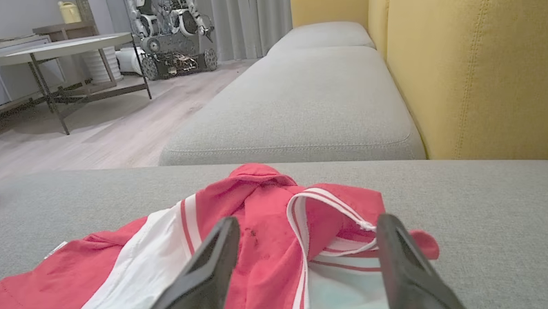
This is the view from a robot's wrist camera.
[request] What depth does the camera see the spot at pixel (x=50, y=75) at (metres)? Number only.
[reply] 2.771
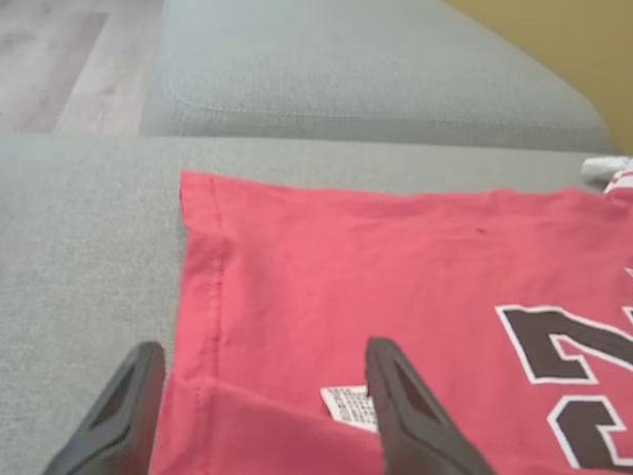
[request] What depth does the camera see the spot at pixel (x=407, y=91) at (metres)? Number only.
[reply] 0.605
